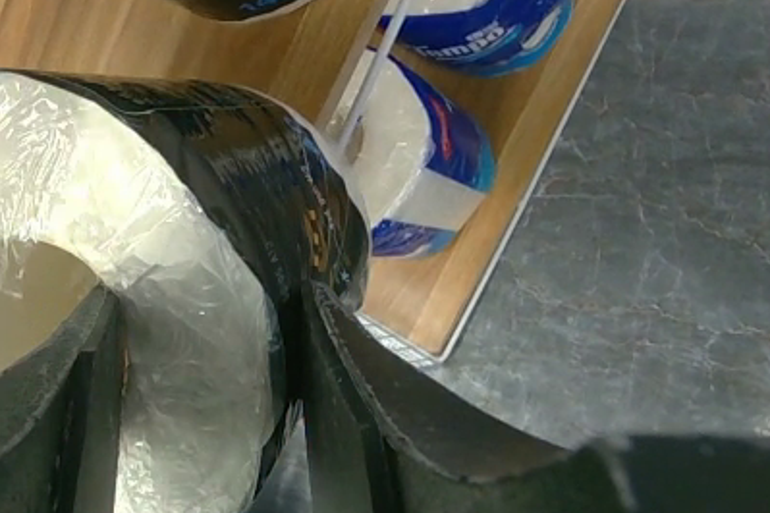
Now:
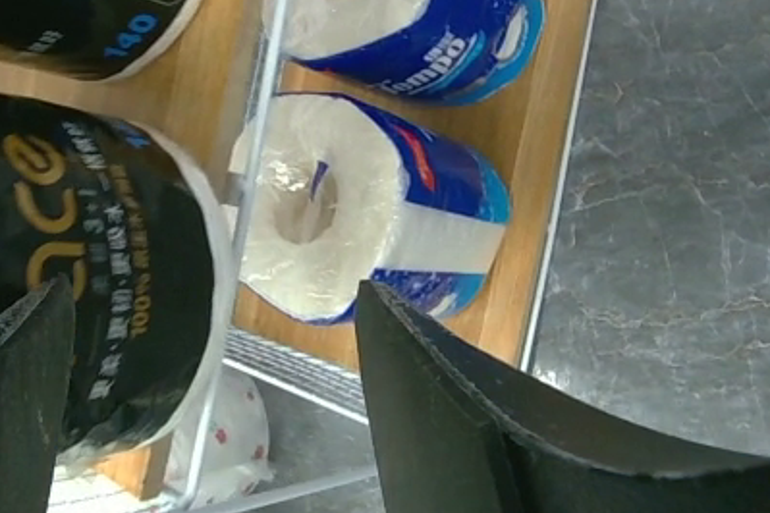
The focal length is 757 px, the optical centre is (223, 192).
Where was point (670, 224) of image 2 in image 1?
[610, 230]
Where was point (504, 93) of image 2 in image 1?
[515, 76]
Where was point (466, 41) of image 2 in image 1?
[505, 30]
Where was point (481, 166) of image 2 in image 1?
[481, 139]
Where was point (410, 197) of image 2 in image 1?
[429, 165]
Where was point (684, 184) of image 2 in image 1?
[632, 199]
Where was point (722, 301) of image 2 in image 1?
[630, 303]
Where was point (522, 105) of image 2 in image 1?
[520, 92]
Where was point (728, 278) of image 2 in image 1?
[641, 286]
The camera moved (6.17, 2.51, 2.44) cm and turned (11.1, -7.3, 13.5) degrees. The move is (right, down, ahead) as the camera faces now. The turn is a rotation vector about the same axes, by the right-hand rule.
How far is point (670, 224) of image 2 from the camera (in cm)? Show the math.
In image 1: (610, 230)
Lens distortion: small
Without the rotation = (610, 230) rotated by (-11.1, 7.3, -13.5) degrees = (765, 274)
Shift in x = 765 - 670 = 95 px
Pixels from centre = 765 - 223 = 542 px
Depth = (focal length · move right - pixels from centre · move ahead) / shift = (757 · 6.17 - 542 · 2.44) / 95 = (4670.69 - 1322.48) / 95 = 3348.21 / 95 = 35.2 cm
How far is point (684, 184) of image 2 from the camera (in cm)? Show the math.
In image 1: (632, 199)
Lens distortion: small
Without the rotation = (632, 199) rotated by (-11.1, 7.3, -13.5) degrees = (777, 235)
Shift in x = 777 - 684 = 93 px
Pixels from centre = 777 - 223 = 554 px
Depth = (focal length · move right - pixels from centre · move ahead) / shift = (757 · 6.17 - 554 · 2.44) / 93 = (4670.69 - 1351.76) / 93 = 3318.93 / 93 = 35.7 cm
